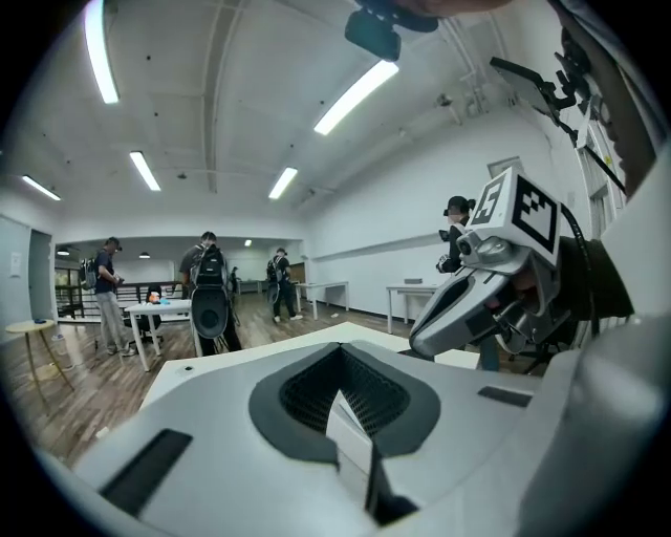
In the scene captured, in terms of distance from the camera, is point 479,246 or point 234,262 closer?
point 479,246

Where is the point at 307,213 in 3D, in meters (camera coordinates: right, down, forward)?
(-0.957, -1.626, 4.855)

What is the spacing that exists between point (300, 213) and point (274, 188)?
71.89 inches

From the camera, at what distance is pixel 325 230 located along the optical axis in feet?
13.677

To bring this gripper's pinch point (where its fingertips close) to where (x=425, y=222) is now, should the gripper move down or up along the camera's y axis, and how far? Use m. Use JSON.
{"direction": "up", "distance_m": 0.685}

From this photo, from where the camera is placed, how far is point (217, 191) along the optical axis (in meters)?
3.336

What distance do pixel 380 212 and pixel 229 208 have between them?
12.302 ft

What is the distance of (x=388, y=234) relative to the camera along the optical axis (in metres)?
2.726

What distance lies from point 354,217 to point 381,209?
682 millimetres

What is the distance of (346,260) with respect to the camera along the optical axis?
3.726 meters

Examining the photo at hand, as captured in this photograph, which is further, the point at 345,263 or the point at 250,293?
the point at 250,293

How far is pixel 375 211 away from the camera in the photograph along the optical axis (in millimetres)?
2890

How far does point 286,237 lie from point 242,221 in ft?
4.319

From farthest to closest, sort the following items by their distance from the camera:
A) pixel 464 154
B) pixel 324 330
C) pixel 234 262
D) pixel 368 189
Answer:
pixel 234 262 → pixel 368 189 → pixel 464 154 → pixel 324 330

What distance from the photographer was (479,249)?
0.126m

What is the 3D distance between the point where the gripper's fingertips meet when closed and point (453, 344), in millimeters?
97

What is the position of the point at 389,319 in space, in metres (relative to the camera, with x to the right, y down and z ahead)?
(0.814, 0.868, 2.353)

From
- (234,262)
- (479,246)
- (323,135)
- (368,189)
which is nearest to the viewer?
(479,246)

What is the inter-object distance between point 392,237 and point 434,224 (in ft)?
2.471

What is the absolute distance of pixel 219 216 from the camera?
11.221 ft

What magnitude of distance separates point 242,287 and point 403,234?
5.728 m

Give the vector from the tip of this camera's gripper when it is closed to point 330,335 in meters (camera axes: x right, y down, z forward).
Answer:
(-0.038, 0.246, 0.525)

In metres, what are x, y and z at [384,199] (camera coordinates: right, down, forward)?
(0.847, -1.182, 2.711)

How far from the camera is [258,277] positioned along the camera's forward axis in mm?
5747

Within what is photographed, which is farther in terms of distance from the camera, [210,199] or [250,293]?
[250,293]

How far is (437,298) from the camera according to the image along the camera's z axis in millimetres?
161

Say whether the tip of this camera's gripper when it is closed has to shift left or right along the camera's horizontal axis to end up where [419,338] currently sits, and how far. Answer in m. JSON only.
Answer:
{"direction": "right", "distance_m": 0.069}
